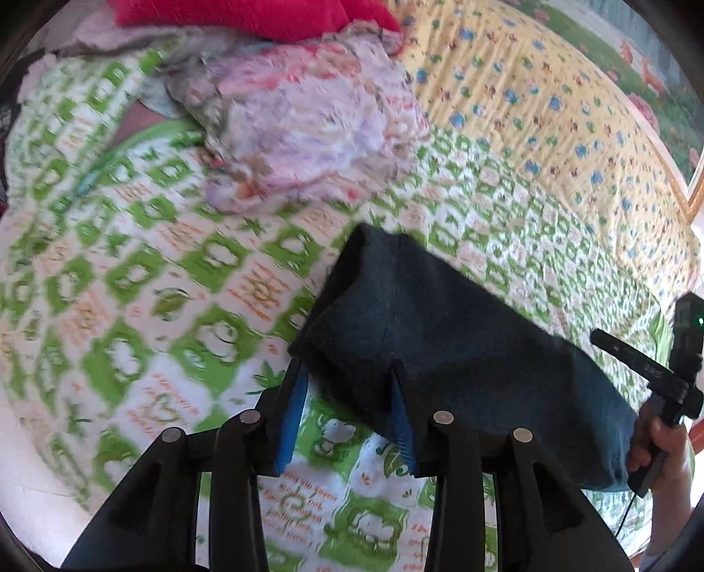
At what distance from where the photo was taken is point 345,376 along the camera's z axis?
123mm

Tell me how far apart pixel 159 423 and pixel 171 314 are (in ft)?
0.208

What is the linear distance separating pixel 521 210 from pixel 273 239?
0.481 meters

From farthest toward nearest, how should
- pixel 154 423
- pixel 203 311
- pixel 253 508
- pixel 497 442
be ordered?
pixel 203 311
pixel 154 423
pixel 497 442
pixel 253 508

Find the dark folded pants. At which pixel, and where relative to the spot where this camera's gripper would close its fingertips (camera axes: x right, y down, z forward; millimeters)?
(440, 343), offset (59, -5, 30)

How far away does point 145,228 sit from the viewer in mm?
162

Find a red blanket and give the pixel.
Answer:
(264,17)

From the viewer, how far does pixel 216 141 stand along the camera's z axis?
0.227 m

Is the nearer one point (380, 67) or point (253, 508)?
point (253, 508)

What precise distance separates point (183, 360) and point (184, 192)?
16.3 cm

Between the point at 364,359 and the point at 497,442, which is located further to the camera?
the point at 364,359

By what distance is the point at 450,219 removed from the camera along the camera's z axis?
0.321 meters

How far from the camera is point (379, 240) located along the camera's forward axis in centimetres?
16.6

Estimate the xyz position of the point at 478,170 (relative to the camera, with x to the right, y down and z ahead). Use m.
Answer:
(0.263, -0.249, 0.454)

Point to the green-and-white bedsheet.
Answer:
(132,286)

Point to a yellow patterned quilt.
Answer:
(550, 110)

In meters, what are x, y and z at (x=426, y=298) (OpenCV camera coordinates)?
(0.051, 0.003, 0.168)

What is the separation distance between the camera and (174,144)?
22.1cm

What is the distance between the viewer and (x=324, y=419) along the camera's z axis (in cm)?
13.5

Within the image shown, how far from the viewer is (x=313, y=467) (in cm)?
11.6

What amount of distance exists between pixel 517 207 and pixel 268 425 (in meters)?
0.550
